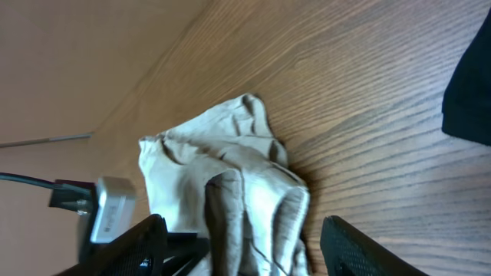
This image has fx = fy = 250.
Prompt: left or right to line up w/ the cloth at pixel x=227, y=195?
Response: left

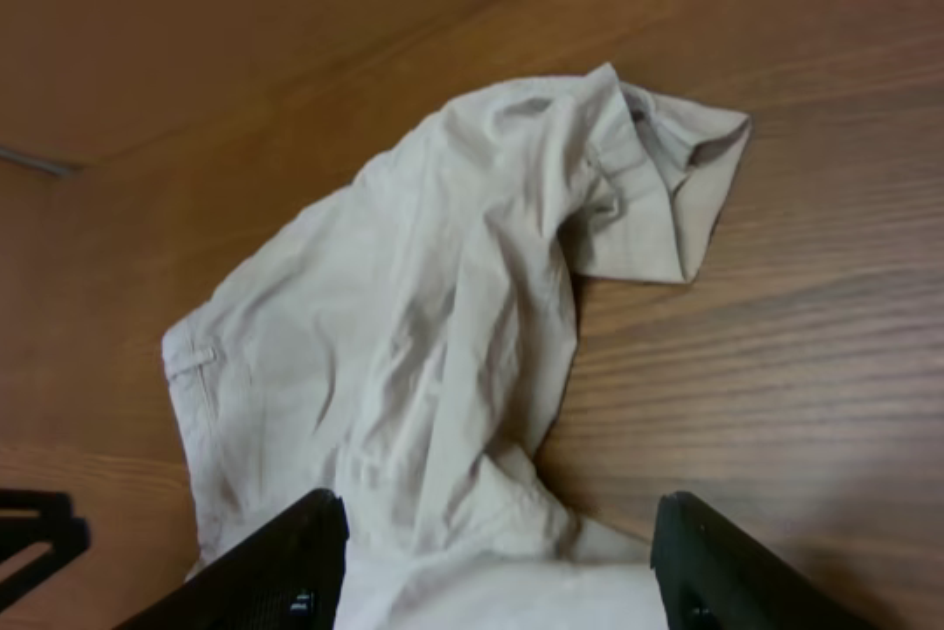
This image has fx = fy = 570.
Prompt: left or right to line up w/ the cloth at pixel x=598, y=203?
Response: right

